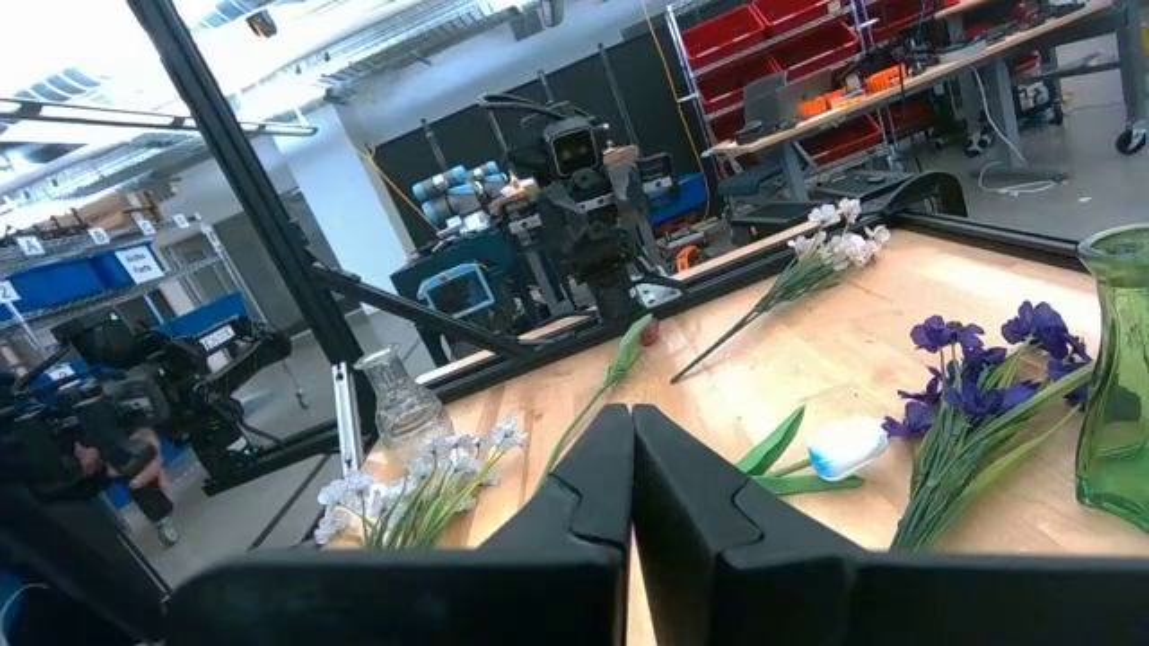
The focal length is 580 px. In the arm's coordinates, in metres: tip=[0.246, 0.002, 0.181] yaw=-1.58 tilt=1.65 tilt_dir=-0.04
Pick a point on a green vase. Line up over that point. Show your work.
Green vase: at (1115, 252)
Going straight down, the gripper lands: below the picture
Offset right in the picture ~ 0.196 m
Offset up in the picture ~ 0.132 m
Picture right, in the arm's axes = (cos(yaw), sin(yaw)) = (cos(-1.58), sin(-1.58)) = (-0.009, -1.000)
Picture up, in the arm's axes = (-sin(yaw), cos(yaw)) = (1.000, -0.009)
Move = offset right * picture right + offset up * picture up = 0.196 * (-0.009, -1.000) + 0.132 * (1.000, -0.009) = (0.130, -0.197) m
Target = tip + move = (0.246, 0.002) + (0.130, -0.197) = (0.376, -0.195) m
Length of the move = sqrt(0.130**2 + (-0.197)**2) = 0.236 m
Lined up to begin with (within 0.02 m)? 0.236 >= 0.02, so no
